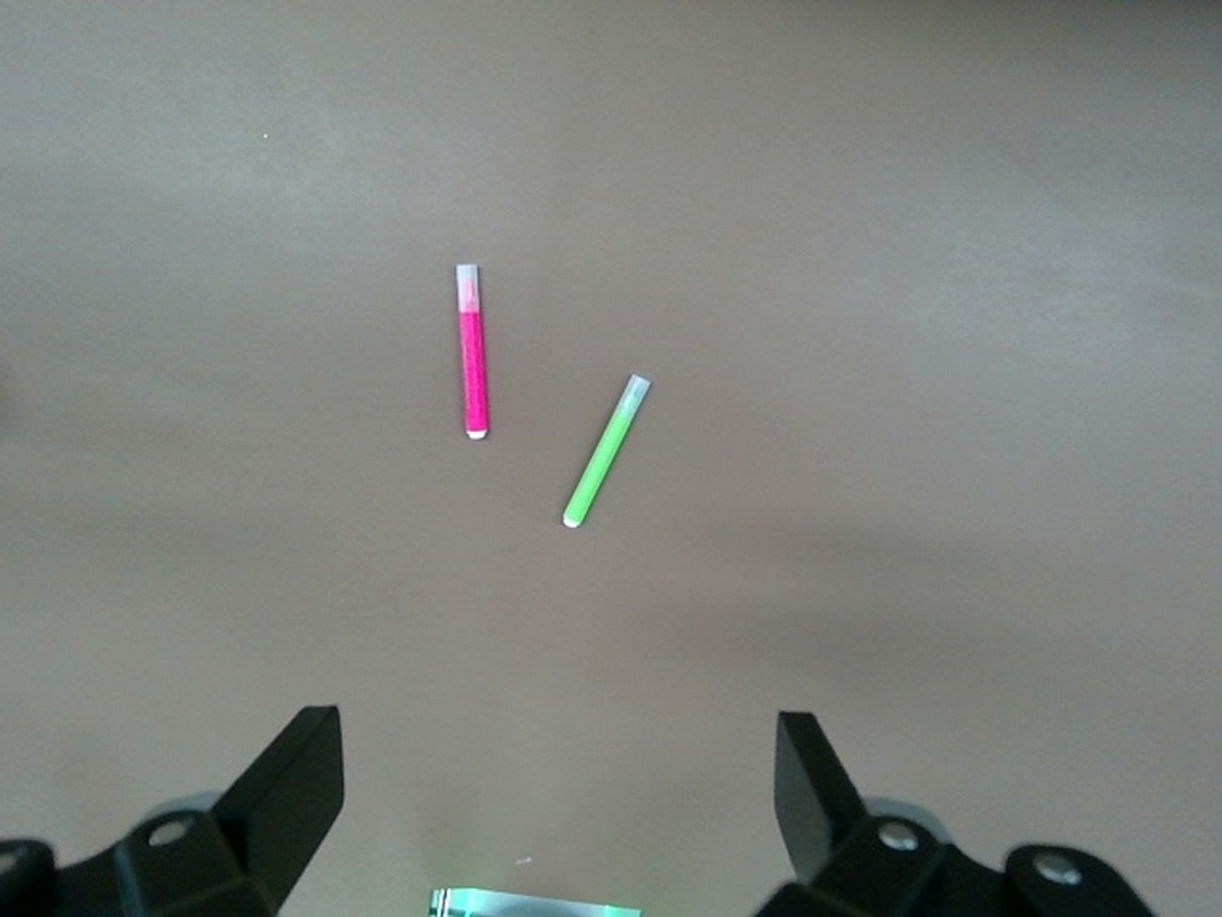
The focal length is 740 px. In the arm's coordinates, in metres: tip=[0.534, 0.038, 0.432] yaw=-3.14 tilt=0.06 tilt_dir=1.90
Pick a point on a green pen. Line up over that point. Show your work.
Green pen: at (617, 428)
Going straight down, the gripper lands at: (586, 442)
Offset right in the picture: about 0.025 m
Offset up in the picture: about 0.012 m
Picture right, in the arm's axes = (cos(yaw), sin(yaw)) = (cos(-3.14), sin(-3.14)) = (-1.000, -0.002)
Picture up, in the arm's axes = (-sin(yaw), cos(yaw)) = (0.002, -1.000)
Move = offset right * picture right + offset up * picture up = 0.025 * (-1.000, -0.002) + 0.012 * (0.002, -1.000) = (-0.025, -0.012) m
Goal = tip + move = (0.534, 0.038) + (-0.025, -0.012) = (0.509, 0.026) m
Length of the move = sqrt((-0.025)^2 + (-0.012)^2) = 0.028 m
Lined up before the move (within 0.02 m)? 0.028 >= 0.02, so no
